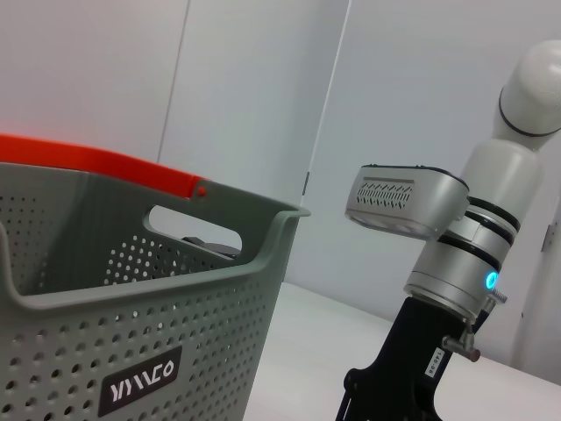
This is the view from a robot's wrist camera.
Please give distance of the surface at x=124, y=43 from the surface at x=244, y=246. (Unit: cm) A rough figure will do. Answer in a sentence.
From the surface at x=124, y=43 to the surface at x=244, y=246 it is 25 centimetres.
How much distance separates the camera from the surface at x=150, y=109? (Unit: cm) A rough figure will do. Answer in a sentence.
From the lens, the surface at x=150, y=109 is about 60 centimetres away.
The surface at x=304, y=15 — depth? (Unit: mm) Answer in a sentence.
From the lens, the surface at x=304, y=15 is about 832 millimetres away.
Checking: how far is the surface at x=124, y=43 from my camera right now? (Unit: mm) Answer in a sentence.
From the viewpoint of this photo, the surface at x=124, y=43 is 547 millimetres away.
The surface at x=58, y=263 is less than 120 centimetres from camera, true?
Yes.
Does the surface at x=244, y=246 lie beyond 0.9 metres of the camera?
No.
